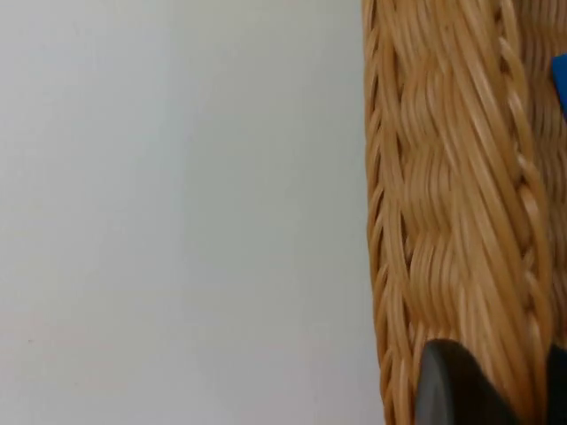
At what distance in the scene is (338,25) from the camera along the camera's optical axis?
0.723ft

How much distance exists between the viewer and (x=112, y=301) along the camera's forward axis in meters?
0.177

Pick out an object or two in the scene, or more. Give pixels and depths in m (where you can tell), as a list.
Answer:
- blue cube (562, 84)
- wicker wall (443, 221): 0.125 m

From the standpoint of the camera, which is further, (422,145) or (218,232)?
(218,232)

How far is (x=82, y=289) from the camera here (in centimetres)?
17.4

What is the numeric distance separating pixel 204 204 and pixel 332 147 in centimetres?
5.6

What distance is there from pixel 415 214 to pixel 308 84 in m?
0.096

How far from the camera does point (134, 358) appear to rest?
0.177 metres

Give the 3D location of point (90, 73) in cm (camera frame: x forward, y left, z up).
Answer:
(18.5, 6.6, 5.0)

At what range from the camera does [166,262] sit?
0.184m

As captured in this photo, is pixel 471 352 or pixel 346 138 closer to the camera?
pixel 471 352

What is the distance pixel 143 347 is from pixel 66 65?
0.097 meters

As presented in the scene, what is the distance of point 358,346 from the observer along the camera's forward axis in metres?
0.204

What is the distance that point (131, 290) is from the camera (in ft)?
0.588

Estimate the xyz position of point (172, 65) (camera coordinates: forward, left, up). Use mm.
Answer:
(195, 41, 56)

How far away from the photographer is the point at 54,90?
0.180 m

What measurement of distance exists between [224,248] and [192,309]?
0.078 feet

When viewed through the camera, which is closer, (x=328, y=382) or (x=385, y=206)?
(x=385, y=206)
